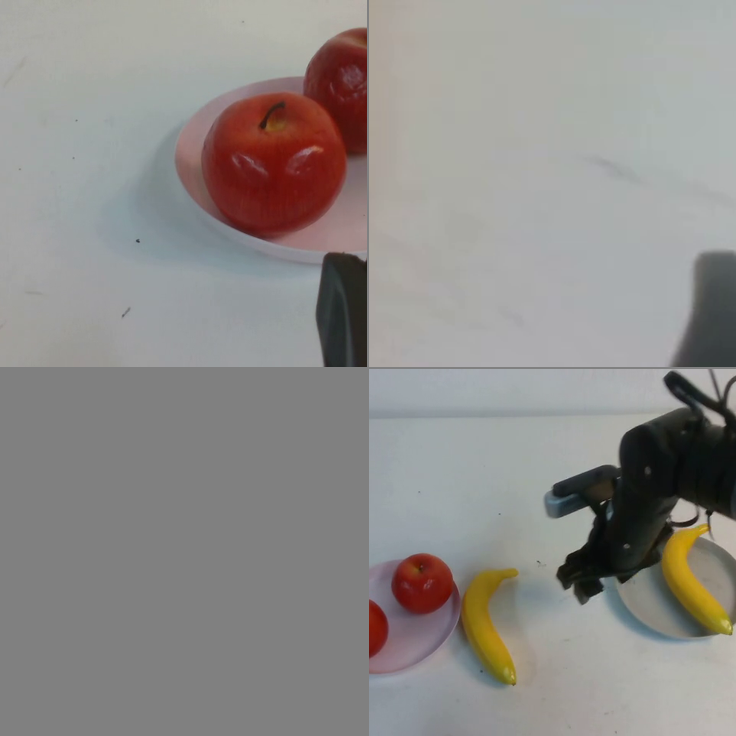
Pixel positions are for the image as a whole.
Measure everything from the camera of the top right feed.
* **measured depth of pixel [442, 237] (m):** 0.221
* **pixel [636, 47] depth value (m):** 0.206
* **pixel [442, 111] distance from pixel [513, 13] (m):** 0.026
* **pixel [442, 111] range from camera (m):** 0.214
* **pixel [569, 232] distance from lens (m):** 0.218
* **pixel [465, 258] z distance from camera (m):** 0.222
